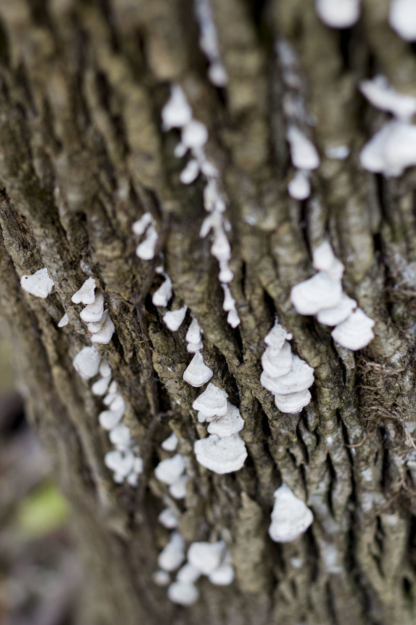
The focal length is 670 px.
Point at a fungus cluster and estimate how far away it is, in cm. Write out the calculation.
Position in the image: (210, 191)
Edge pixels: (175, 84), (238, 322)
Size in pixels = sqrt((238 - 175)^2 + (322 - 84)^2) = 246 px
True size ≈ 6.4 cm
Depth = focal length * true size / size in pixels = 670 * 6.4 / 246 = 17.4 cm
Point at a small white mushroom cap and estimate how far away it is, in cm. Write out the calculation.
Position in the image: (288, 516)
Edge pixels: (288, 486), (288, 542)
Size in pixels = 542 - 486 = 56 px
True size ≈ 2.0 cm
Depth = focal length * true size / size in pixels = 670 * 2.0 / 56 = 23.9 cm
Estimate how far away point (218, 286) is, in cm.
19.4
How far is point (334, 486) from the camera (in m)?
0.238
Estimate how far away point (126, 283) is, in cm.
20.0
